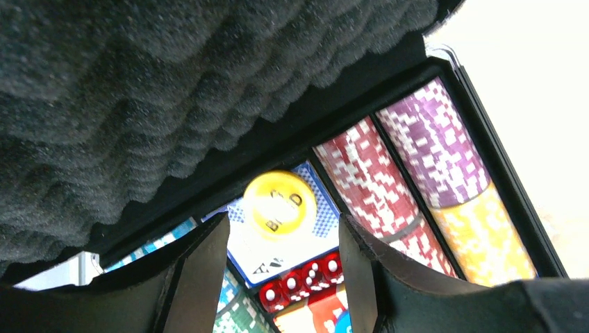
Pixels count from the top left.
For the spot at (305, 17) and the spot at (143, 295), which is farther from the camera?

spot at (305, 17)

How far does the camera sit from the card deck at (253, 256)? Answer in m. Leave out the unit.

0.219

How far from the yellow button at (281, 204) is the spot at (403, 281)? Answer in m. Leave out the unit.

0.136

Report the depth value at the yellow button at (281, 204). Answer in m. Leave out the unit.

0.198

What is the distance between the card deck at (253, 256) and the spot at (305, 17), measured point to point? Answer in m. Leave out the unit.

0.162

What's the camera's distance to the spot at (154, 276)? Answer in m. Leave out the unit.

0.071

